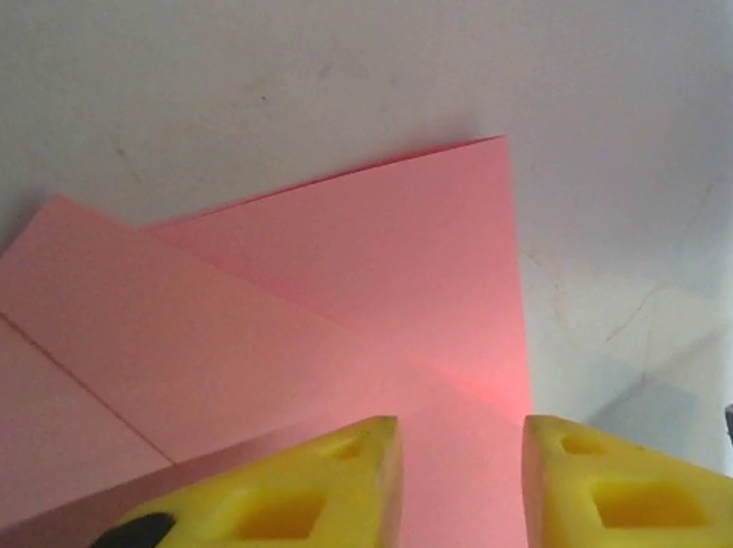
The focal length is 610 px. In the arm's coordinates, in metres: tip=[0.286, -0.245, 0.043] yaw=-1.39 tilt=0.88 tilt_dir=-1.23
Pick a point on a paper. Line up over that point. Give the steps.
Paper: at (39, 445)
Where the gripper would land: (344, 382)
Error right in the picture ~ -0.046 m
Error up in the picture ~ 0.015 m (measured in the arm's xy plane; from this camera angle, the point appears below the landing spot)
Picture right, in the arm's axes = (cos(yaw), sin(yaw)) = (cos(-1.39), sin(-1.39)) = (0.180, -0.984)
Picture up, in the arm's axes = (-sin(yaw), cos(yaw)) = (0.984, 0.180)
Move = error right * picture right + error up * picture up = -0.046 * (0.180, -0.984) + 0.015 * (0.984, 0.180) = (0.006, 0.048) m
Target = tip + move = (0.286, -0.245) + (0.006, 0.048) = (0.292, -0.197) m
Length of the move = sqrt(0.006**2 + 0.048**2) = 0.048 m
Lined up already (within 0.02 m)? 0.048 >= 0.02, so no
